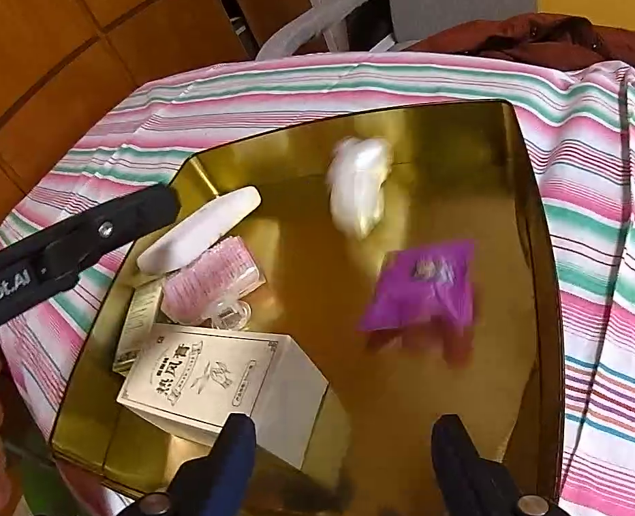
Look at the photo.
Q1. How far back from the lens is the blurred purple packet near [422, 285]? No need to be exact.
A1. Depth: 0.23 m.

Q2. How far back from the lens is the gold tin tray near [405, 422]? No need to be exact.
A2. Depth: 0.20 m.

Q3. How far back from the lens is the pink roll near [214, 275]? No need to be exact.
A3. Depth: 0.27 m.

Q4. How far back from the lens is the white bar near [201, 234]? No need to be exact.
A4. Depth: 0.30 m.

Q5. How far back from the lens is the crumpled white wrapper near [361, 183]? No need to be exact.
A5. Depth: 0.27 m.

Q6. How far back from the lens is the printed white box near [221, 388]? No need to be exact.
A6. Depth: 0.18 m.

